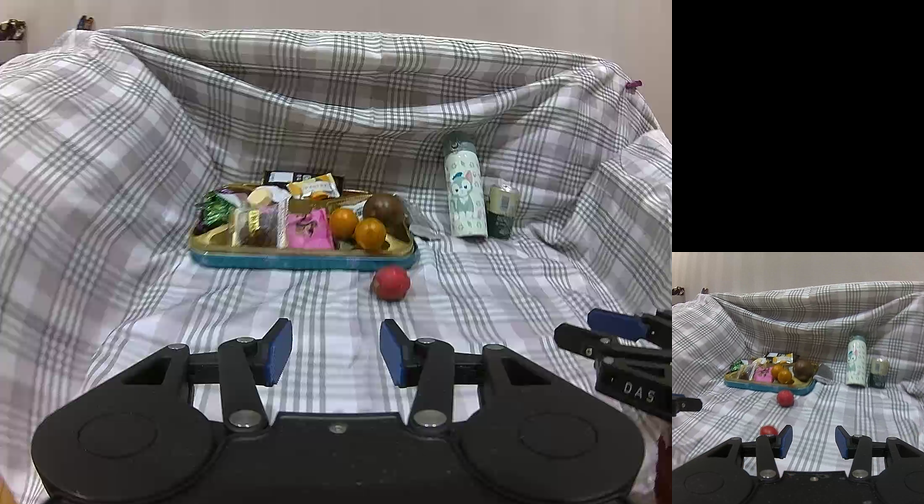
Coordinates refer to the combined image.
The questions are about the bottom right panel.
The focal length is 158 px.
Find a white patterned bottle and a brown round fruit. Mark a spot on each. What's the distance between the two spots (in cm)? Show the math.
White patterned bottle: at (857, 361), depth ≈ 46.4 cm
Brown round fruit: at (804, 370), depth ≈ 44.4 cm
Gap in the image plane ≈ 16.2 cm
Depth gap = 46.4 − 44.4 = 2.0 cm
Distance = √(gap in the image plane² + depth gap²) = √(16.2² + 2.0²) = 16.3 cm
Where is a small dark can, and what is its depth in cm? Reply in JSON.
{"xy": [879, 372], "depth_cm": 45.2}
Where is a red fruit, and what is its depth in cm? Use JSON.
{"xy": [785, 398], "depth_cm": 36.1}
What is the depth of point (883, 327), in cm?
45.3
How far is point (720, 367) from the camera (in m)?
0.483
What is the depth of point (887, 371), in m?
0.453
